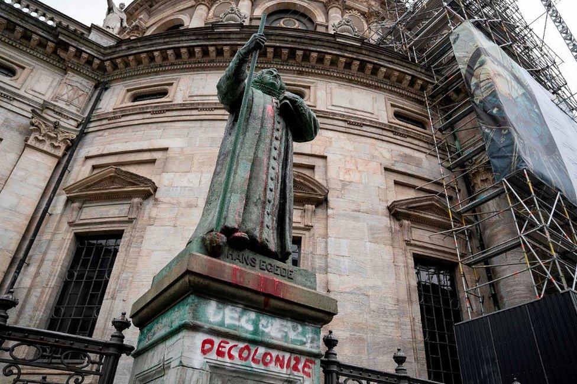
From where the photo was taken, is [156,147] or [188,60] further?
[188,60]

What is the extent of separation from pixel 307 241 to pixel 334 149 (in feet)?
11.4

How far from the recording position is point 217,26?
17000mm

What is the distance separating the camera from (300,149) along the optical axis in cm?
1295

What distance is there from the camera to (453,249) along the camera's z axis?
12188 millimetres

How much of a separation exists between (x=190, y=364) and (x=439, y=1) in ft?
71.4

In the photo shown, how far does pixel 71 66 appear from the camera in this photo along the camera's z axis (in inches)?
610

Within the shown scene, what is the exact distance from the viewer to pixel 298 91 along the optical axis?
15.1 meters

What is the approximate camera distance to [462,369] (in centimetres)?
938

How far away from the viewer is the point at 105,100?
1531cm

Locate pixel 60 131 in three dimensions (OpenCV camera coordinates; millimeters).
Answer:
(-7432, -1966, 13680)

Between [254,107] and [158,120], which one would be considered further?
[158,120]

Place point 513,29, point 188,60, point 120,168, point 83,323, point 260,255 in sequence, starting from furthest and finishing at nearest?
point 513,29 > point 188,60 > point 120,168 > point 83,323 > point 260,255

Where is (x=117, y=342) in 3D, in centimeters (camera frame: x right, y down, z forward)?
(-180, 158, 442)

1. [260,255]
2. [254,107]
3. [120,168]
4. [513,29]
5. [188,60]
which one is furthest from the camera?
[513,29]

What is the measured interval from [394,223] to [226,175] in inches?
348

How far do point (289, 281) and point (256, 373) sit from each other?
2.82ft

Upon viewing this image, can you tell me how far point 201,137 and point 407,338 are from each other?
27.2 feet

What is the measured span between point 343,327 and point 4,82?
1344 cm

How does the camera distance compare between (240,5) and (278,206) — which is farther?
(240,5)

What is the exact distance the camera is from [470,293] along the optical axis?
11250mm

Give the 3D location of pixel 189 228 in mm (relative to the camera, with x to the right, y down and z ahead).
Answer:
(-2624, 956, 11117)

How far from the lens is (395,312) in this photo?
10.3 m
